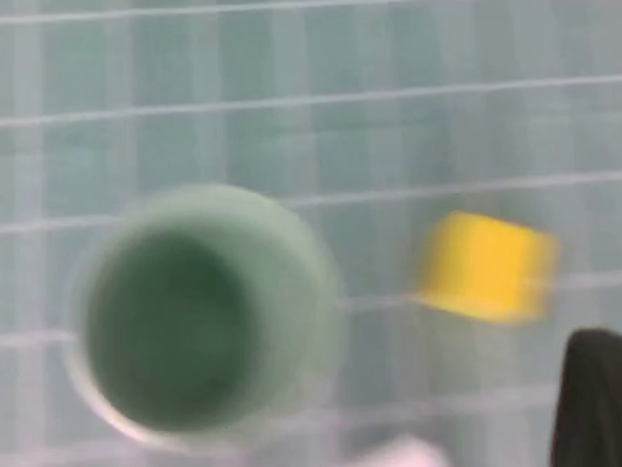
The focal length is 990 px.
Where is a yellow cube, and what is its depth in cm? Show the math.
Location: (490, 266)
Opposite edges: (477, 318), (500, 221)
Size in the image = √((500 − 477)² + (318 − 221)²) = 100 px
Actual size ≈ 4.3 cm
Distance = focal length × actual size ÷ size in the image = 990 × 4.3 ÷ 100 = 42.6 cm
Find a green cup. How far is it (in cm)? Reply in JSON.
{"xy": [207, 319], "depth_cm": 41.9}
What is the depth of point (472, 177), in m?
0.473
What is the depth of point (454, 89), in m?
0.485
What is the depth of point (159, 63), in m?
0.464
